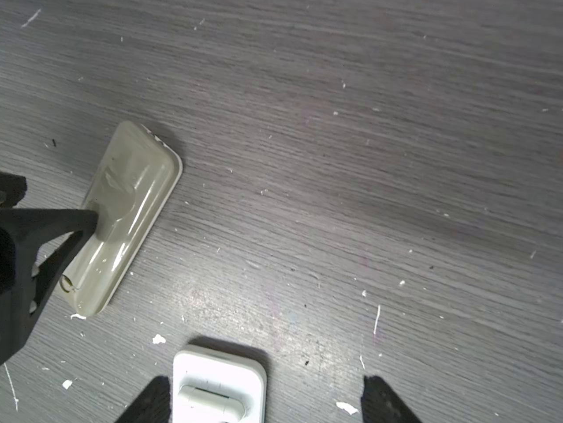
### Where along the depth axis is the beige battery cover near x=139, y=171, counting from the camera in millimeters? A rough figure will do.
About 189 millimetres.

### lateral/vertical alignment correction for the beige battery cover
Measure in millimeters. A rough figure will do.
Left 80 millimetres; up 29 millimetres.

